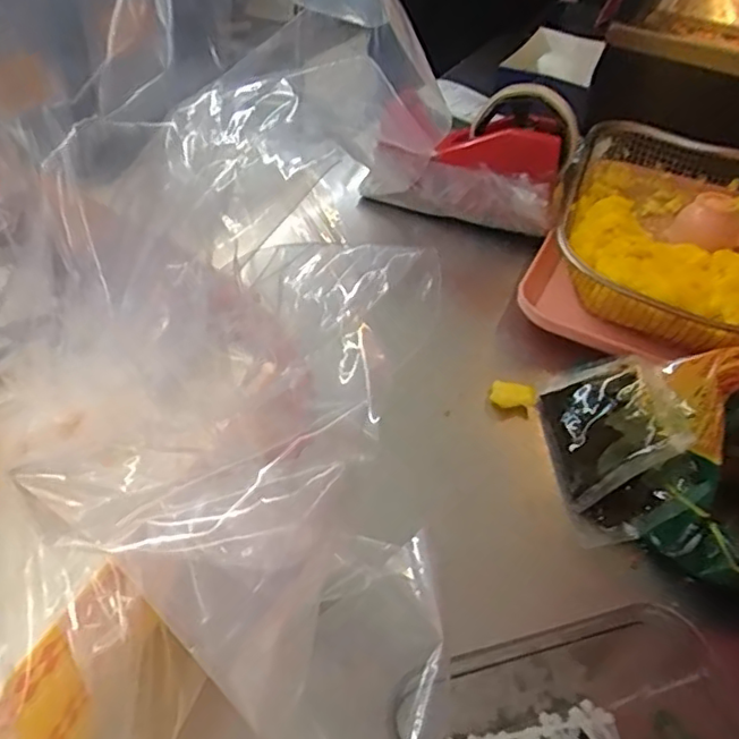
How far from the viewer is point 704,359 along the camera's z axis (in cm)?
39.2

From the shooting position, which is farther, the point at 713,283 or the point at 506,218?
the point at 506,218

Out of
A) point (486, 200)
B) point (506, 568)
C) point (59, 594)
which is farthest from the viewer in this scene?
point (486, 200)

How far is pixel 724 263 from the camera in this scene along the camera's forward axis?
18.95 inches

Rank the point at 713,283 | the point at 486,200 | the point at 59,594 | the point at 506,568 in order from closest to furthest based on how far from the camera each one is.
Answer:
1. the point at 59,594
2. the point at 506,568
3. the point at 713,283
4. the point at 486,200

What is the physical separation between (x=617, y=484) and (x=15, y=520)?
29.2cm

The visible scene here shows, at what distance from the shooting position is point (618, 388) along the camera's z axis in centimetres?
40.7

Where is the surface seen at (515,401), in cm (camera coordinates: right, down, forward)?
(9.2, 2.0, 42.9)

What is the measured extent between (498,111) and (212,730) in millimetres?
520

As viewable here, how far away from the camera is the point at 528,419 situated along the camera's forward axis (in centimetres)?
42.8

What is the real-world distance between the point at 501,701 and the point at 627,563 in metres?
0.117

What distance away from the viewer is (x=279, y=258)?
181 millimetres

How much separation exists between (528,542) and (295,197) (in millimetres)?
268

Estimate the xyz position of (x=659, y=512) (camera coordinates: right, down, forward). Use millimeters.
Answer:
(150, 74, 352)

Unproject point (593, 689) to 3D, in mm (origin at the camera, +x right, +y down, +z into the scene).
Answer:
(95, 135, 287)

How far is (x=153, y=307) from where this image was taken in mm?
196

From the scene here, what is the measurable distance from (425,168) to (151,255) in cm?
41.6

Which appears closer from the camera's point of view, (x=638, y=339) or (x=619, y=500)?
(x=619, y=500)

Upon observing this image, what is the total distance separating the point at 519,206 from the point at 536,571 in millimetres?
306

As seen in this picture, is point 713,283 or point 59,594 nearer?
point 59,594

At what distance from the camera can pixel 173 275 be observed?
191 mm

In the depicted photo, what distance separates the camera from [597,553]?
1.189ft

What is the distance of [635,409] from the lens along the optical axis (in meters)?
0.388
